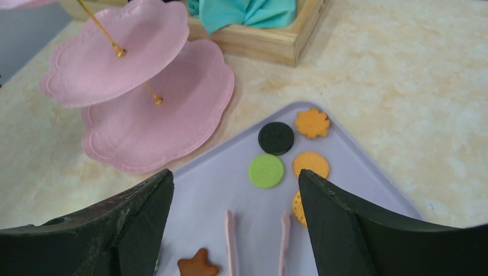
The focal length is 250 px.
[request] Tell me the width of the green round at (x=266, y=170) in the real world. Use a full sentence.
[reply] The green round at (x=266, y=170) is roughly 45 millimetres across.
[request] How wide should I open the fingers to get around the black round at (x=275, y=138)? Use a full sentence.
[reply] To fit around the black round at (x=275, y=138), the fingers should spread 47 millimetres.
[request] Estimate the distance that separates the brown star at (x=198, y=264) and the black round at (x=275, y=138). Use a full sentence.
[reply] Measured point to point, the brown star and the black round at (x=275, y=138) are 174 millimetres apart.
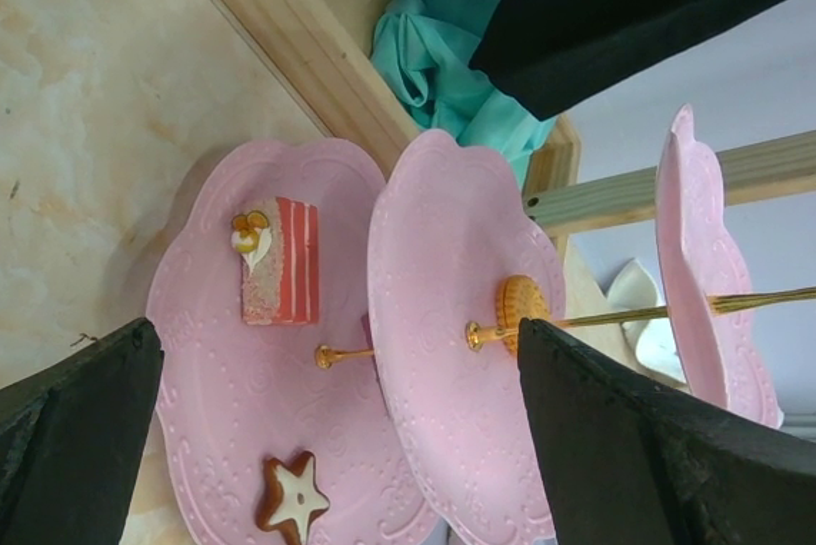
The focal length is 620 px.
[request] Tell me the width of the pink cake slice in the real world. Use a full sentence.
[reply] The pink cake slice is roughly 39 millimetres across.
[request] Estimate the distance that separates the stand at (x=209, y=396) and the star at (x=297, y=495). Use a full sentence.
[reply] Measured point to point, the stand and the star are 73 millimetres apart.
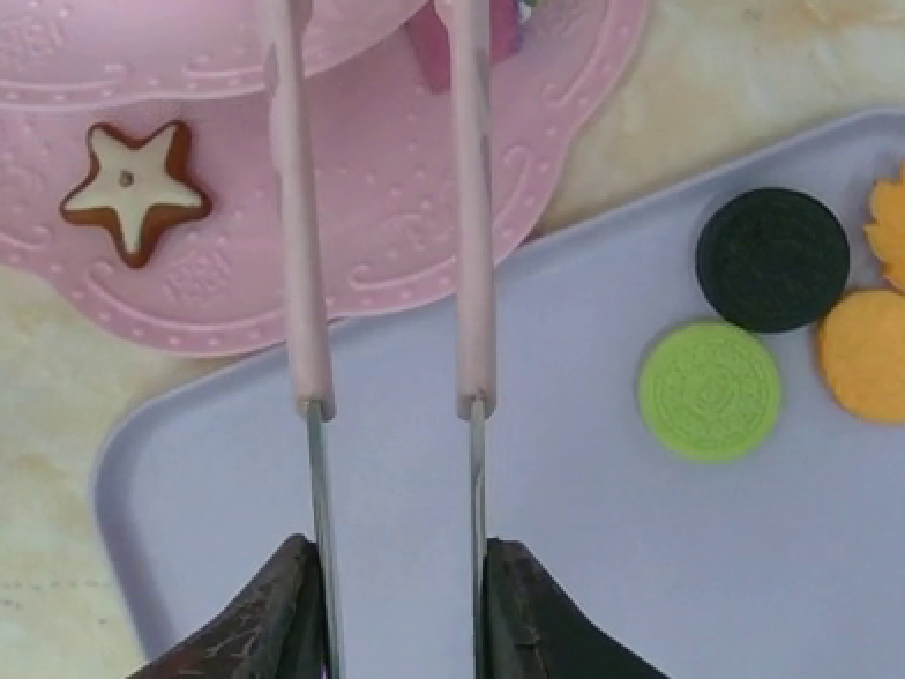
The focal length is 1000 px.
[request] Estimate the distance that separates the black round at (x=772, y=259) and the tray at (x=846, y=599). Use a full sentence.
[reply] Measured point to point, the black round at (x=772, y=259) and the tray are 110 millimetres apart.
